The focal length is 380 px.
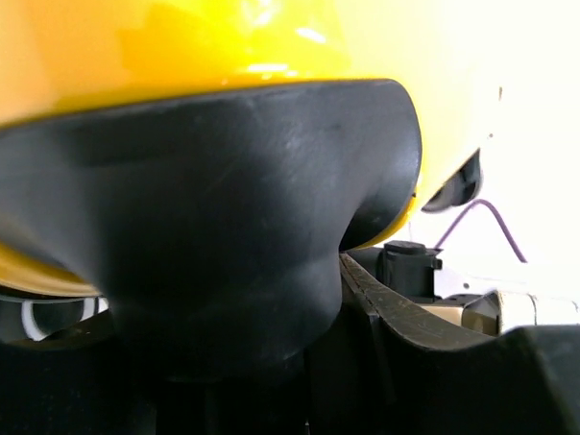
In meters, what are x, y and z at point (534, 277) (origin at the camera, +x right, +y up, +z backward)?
(0.277, -0.069, -0.424)

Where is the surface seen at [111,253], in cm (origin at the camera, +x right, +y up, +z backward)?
(-3.1, -0.6, -6.4)

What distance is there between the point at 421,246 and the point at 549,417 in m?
0.477

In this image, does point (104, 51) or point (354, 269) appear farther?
point (354, 269)

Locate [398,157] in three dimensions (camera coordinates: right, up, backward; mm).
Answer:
(23, 13, -79)

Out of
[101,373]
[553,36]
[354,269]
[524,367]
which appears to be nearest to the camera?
[524,367]

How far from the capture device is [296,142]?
0.062m

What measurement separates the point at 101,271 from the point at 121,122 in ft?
0.093

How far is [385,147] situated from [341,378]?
5.1 centimetres

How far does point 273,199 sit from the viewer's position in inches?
2.51

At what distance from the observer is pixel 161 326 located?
2.79 inches

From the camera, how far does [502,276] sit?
429 millimetres

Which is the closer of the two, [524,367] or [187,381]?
[524,367]

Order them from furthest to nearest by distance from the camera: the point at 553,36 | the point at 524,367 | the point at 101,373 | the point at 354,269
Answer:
the point at 553,36 > the point at 354,269 > the point at 101,373 > the point at 524,367

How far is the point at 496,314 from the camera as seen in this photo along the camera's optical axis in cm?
26.2

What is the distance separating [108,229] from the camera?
6.1 centimetres

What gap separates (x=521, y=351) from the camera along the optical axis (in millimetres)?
39

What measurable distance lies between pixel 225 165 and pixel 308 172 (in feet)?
0.049

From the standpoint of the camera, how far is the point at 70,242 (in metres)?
0.064

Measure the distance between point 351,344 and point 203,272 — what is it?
0.041m

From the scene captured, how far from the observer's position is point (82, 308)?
9.29 inches

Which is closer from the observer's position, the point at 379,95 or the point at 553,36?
the point at 379,95
